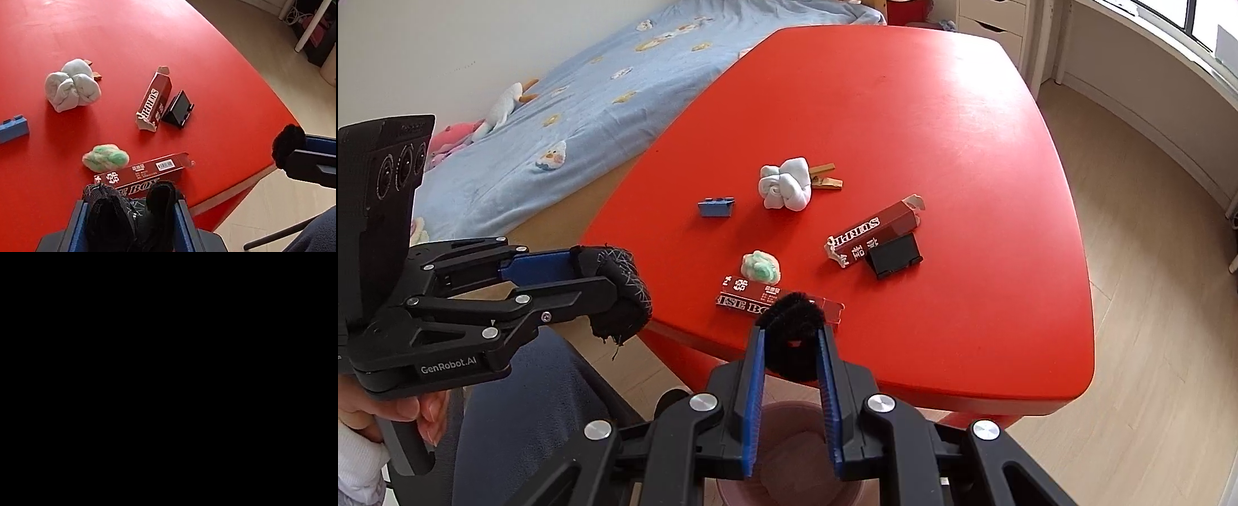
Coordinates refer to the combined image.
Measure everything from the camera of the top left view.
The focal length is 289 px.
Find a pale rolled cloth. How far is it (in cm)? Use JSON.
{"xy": [72, 89], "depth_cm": 26.5}
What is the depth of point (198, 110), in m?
0.330
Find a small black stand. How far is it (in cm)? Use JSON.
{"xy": [179, 108], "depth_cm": 30.8}
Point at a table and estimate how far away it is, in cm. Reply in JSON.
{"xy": [42, 9], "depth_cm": 40.5}
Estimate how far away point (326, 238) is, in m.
0.257
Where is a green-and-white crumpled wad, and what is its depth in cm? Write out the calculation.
Position in the image: (106, 155)
Endpoints: (82, 162), (127, 154)
Apparent size = √((127 - 82)² + (162 - 154)²) = 46 px
Actual size ≈ 4.1 cm
Distance = focal length × actual size / apparent size = 289 × 4.1 / 46 = 25.8 cm
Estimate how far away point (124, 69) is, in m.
0.348
